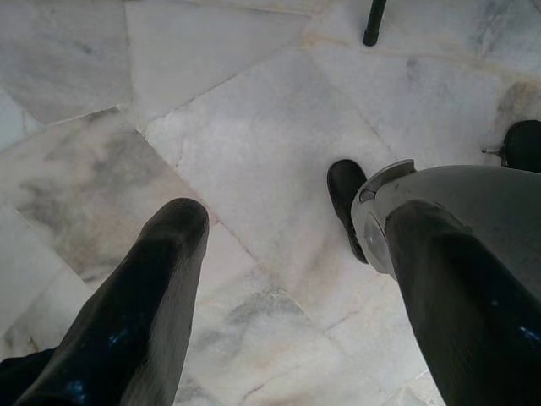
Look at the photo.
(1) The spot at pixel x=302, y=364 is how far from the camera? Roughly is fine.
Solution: about 62cm
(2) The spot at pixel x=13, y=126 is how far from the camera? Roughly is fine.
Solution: about 58cm
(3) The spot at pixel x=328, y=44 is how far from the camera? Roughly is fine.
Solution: about 54cm
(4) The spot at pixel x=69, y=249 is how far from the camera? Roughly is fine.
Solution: about 60cm
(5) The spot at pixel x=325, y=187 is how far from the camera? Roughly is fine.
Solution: about 58cm
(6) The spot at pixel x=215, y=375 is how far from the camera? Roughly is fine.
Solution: about 64cm
